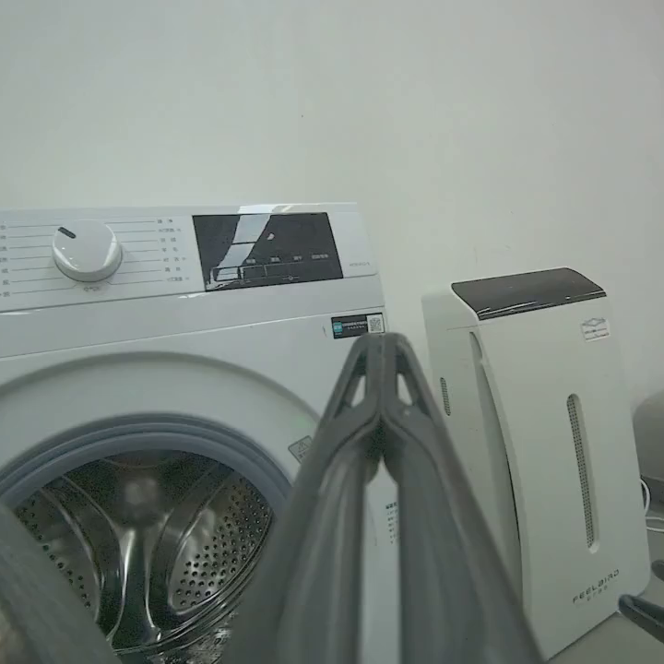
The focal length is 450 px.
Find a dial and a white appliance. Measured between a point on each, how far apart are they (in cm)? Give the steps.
Dial: at (87, 250), depth ≈ 40.8 cm
White appliance: at (540, 443), depth ≈ 83.9 cm
Gap across the image ≈ 63.5 cm
Depth gap = 83.9 - 40.8 = 43.1 cm
Distance = √(gap across the image² + depth gap²) = √(63.5² + 43.1²) = 76.7 cm
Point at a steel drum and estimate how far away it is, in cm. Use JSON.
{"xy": [154, 553], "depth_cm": 74.7}
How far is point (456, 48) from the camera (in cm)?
117.2
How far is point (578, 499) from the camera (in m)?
0.877
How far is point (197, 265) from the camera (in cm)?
46.4
